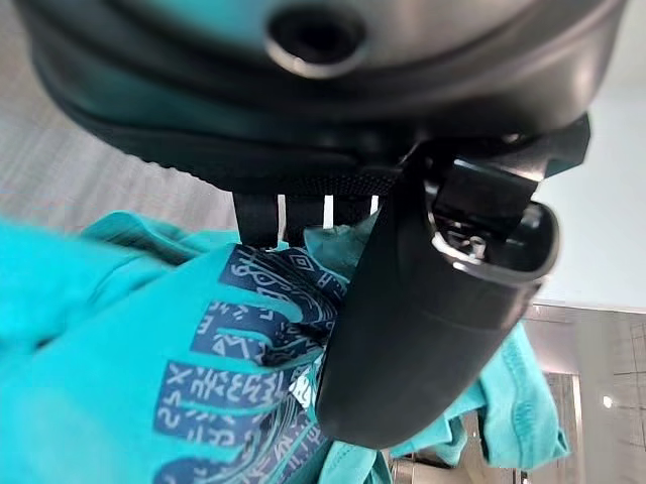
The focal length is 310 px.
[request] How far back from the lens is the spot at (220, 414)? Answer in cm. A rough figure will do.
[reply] approx. 9 cm
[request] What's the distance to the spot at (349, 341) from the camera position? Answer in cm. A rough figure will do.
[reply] approx. 7 cm
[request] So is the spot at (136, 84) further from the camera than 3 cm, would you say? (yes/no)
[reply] yes
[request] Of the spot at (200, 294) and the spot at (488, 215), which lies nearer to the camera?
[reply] the spot at (488, 215)
